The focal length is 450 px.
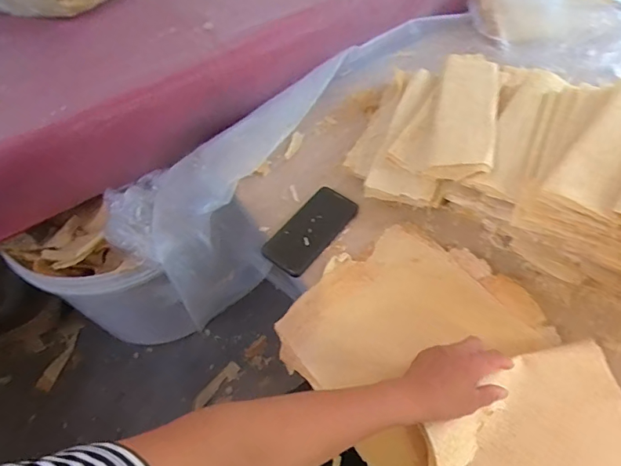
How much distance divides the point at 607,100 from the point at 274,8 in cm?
62.7

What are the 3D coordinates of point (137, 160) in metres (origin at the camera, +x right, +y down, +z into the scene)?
(-0.449, -0.188, 1.170)

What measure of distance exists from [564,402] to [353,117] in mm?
575

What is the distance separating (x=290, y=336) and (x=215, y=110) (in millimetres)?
808

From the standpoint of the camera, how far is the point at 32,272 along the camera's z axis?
80.8 cm

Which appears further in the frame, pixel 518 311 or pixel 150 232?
pixel 150 232

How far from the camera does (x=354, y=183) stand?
76.5 cm

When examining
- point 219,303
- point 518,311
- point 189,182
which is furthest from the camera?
point 219,303

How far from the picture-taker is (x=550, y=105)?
2.325ft

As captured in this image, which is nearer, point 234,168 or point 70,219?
point 234,168

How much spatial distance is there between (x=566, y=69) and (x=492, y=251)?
1.460ft

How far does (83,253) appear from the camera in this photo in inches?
32.83

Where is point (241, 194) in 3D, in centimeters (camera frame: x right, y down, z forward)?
(-11.9, -6.6, 78.0)

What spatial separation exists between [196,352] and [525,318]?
88.3cm

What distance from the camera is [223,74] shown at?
935mm

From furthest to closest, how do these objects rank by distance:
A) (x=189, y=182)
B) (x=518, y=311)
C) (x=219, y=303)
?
(x=219, y=303) → (x=189, y=182) → (x=518, y=311)

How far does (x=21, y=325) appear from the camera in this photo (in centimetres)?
113.5

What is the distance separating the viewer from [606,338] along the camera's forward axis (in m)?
0.61

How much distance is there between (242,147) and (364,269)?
1.050 feet

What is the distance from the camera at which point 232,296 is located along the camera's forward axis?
84.3 cm

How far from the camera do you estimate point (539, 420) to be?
544mm

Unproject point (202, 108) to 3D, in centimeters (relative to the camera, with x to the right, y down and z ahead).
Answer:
(-28.8, -33.2, 120.4)
